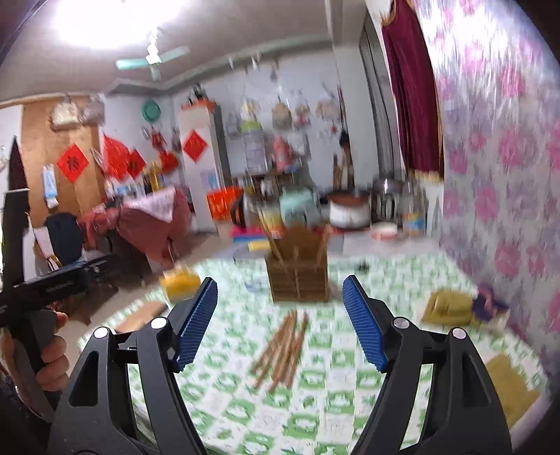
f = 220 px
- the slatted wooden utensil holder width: 14.4 cm
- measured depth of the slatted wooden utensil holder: 50.6 cm
